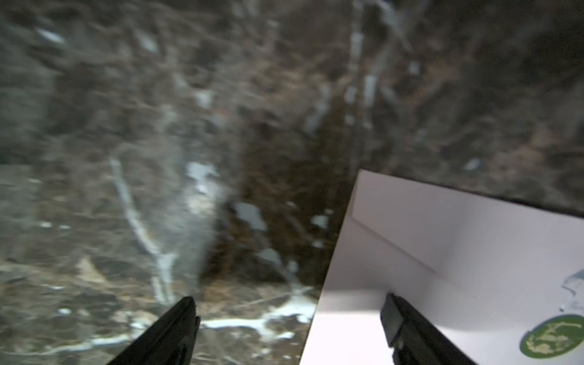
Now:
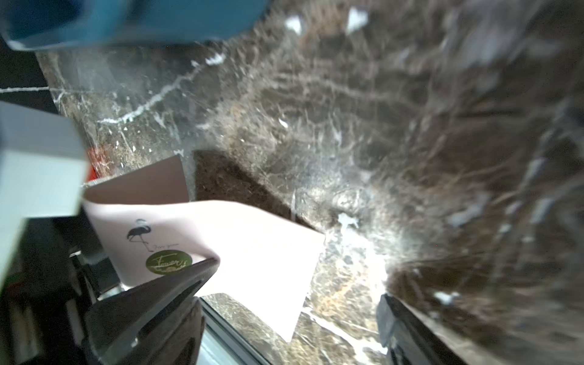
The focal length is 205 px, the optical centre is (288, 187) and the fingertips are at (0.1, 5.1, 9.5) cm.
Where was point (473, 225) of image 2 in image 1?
[325, 127]
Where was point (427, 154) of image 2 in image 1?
[265, 49]
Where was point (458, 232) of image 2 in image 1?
[316, 140]
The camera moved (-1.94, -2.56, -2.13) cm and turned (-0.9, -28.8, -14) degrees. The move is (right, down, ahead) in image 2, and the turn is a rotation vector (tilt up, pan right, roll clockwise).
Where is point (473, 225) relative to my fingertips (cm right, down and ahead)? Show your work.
Match in image 1: (325, 127)
Lens distortion: small
Corrected for the turn = (325, 127) rotated by (0.9, 28.8, 14) degrees = (474, 135)
Shift in y = 135 - 225 = -90 px
Pixels from centre = 135 - 187 = -52 px
Depth = (focal length * move down - pixels from centre * move ahead) / shift = (205 * (-2.56) - (-52) * (-2.13)) / (-90) = (-524.8 - 110.76) / (-90) = -635.56 / (-90) = 7.1 cm
Right of the camera = (x - centre x) * depth / focal length = (473 - 288) * 7.1 / 205 = 6.4 cm
Down from the camera = (y - centre y) * depth / focal length = (225 - 187) * 7.1 / 205 = 1.3 cm
Offset = (right, down, depth) - fingertips = (6.4, 1.3, 7.1) - (0.1, 5.1, 9.5) = (6.3, -3.8, -2.4) cm
Would the fingertips close on that exact spot? no
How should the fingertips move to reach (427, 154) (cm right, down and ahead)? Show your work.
Match in image 1: (265, 49)
Lens distortion: small
Corrected for the turn = (265, 49) rotated by (0.9, 28.8, 14) degrees = (413, 39)
Shift in y = 39 - 154 = -115 px
Pixels from centre = 39 - 187 = -148 px
Depth = (focal length * move down - pixels from centre * move ahead) / shift = (205 * (-2.56) - (-148) * (-2.13)) / (-115) = (-524.8 - 315.24) / (-115) = -840.04 / (-115) = 7.3 cm
Right of the camera = (x - centre x) * depth / focal length = (427 - 288) * 7.3 / 205 = 4.9 cm
Down from the camera = (y - centre y) * depth / focal length = (154 - 187) * 7.3 / 205 = -1.2 cm
Offset = (right, down, depth) - fingertips = (4.9, -1.2, 7.3) - (0.1, 5.1, 9.5) = (4.8, -6.3, -2.2) cm
Would the fingertips close on that exact spot? no
